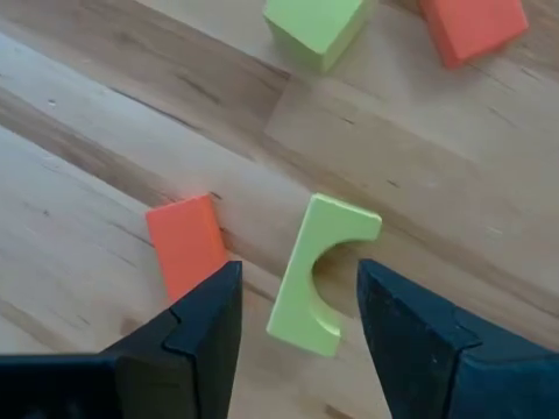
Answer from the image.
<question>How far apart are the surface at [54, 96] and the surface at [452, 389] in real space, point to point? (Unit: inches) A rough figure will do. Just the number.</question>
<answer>8</answer>
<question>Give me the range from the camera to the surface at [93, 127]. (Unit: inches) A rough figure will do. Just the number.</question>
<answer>8</answer>
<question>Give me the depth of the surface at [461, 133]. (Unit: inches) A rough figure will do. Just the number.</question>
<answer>7</answer>
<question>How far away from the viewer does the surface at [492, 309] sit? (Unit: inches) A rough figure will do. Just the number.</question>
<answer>7</answer>
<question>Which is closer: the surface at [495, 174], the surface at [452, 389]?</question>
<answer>surface at [452, 389]</answer>
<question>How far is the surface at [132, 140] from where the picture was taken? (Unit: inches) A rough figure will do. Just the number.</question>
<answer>7</answer>
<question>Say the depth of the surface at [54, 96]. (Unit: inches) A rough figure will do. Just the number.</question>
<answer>8</answer>
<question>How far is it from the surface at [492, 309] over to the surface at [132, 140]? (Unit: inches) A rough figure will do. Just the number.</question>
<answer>7</answer>
